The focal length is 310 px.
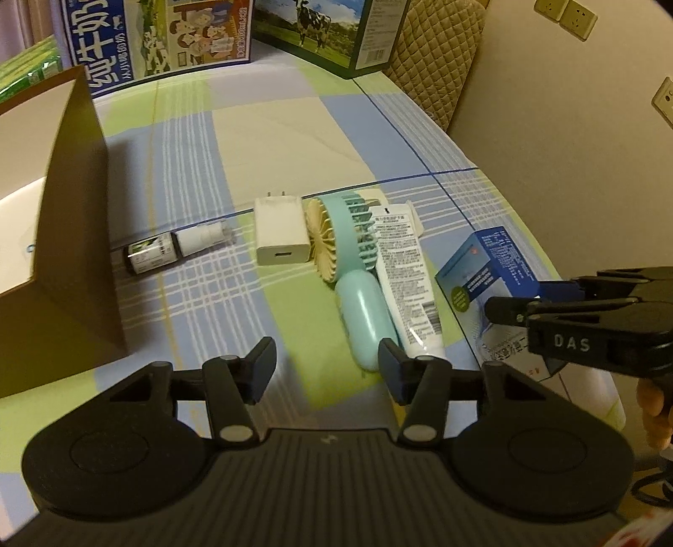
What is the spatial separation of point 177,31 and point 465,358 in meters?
0.532

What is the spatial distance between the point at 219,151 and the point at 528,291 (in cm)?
31.5

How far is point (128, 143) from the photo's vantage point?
29.1cm

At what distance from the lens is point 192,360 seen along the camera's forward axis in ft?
0.649

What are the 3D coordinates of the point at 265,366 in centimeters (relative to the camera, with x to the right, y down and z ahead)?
(-2.6, 4.1, 12.3)

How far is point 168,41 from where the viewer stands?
320mm

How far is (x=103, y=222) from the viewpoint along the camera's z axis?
0.220 metres

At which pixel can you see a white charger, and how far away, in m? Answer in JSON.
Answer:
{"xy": [280, 235], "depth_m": 0.234}

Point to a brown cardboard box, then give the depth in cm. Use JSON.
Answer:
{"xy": [72, 235], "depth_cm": 14.1}

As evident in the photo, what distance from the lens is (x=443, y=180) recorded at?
344 millimetres

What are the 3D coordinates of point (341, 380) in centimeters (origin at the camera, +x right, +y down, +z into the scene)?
(0.9, 7.9, 21.0)

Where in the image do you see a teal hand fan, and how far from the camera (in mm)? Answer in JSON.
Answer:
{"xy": [348, 269], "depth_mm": 213}

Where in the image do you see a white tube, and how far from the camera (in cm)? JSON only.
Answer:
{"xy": [406, 274], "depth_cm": 22.9}

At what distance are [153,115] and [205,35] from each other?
0.504 feet

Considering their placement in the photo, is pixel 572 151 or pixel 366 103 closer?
pixel 366 103

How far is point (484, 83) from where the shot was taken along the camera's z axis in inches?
28.62

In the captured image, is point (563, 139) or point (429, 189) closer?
point (429, 189)

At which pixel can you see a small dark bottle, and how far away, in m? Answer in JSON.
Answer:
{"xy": [176, 248], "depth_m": 0.222}

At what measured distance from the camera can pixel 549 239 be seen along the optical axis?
72.8cm

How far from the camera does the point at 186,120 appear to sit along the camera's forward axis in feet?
1.059

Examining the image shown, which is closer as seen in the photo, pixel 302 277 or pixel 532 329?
pixel 532 329

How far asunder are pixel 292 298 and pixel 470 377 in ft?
0.542
